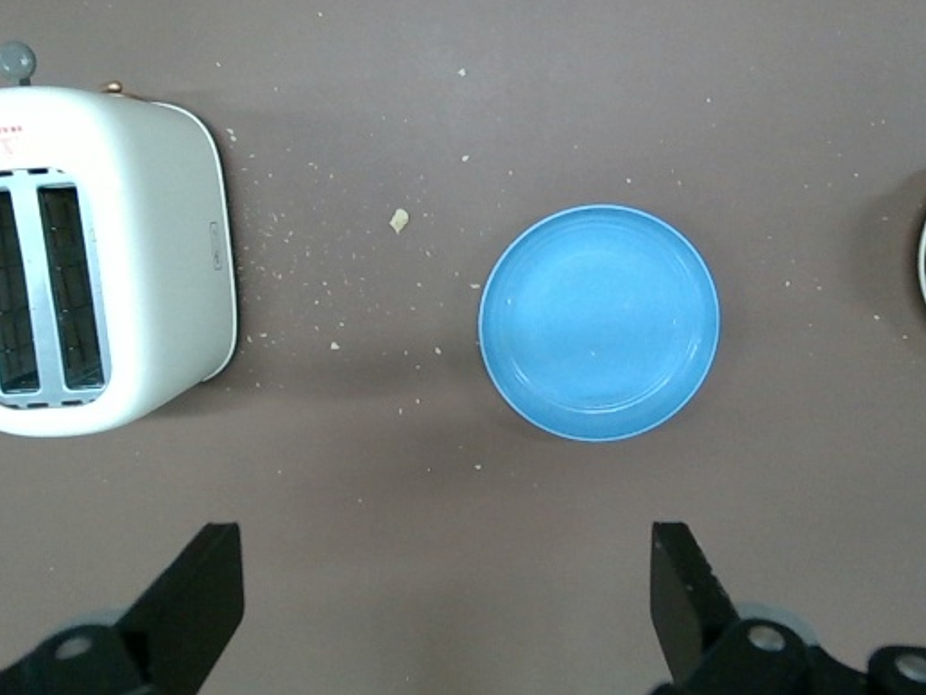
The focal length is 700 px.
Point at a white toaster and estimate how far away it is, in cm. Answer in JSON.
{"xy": [79, 214], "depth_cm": 44.0}
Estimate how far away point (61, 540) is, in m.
0.618
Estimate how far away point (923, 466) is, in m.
0.610
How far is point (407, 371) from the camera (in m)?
0.599
